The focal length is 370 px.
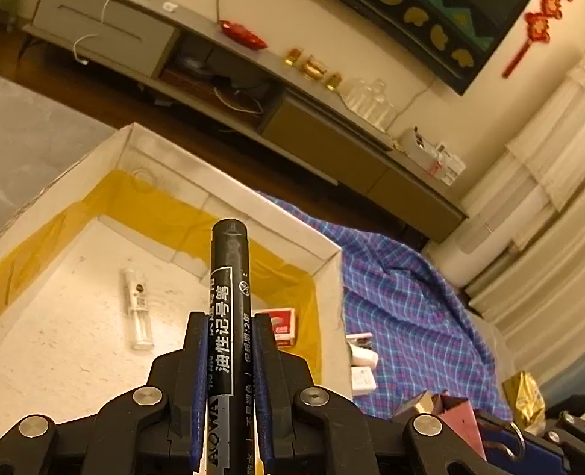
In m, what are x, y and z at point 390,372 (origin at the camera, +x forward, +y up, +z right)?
(0.464, -0.178, 0.135)

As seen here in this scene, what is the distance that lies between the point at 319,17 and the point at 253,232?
155.9cm

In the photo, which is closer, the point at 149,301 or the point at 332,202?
the point at 149,301

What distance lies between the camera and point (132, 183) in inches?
12.50

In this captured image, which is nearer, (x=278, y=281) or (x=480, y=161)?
(x=278, y=281)

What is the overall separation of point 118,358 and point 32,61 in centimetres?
164.4

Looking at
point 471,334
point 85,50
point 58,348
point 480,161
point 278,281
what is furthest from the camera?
point 480,161

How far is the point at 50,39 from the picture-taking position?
3.675ft

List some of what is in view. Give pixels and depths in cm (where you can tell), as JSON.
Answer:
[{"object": "clear white tube", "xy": [138, 311]}, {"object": "black marker pen", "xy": [228, 311], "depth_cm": 11.3}, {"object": "white foam box", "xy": [231, 185], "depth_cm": 31.4}]

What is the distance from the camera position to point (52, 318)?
249 millimetres

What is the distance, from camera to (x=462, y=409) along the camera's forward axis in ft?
0.335

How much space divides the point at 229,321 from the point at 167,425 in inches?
1.77

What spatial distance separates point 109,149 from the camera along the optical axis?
264 mm

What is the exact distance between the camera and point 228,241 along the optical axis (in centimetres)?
13.2

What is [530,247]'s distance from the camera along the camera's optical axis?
1.864 meters

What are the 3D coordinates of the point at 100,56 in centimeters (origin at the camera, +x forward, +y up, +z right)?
(121.4, 73.1, -74.0)

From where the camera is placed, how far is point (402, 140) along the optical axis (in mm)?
1912

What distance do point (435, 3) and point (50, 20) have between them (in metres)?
1.678
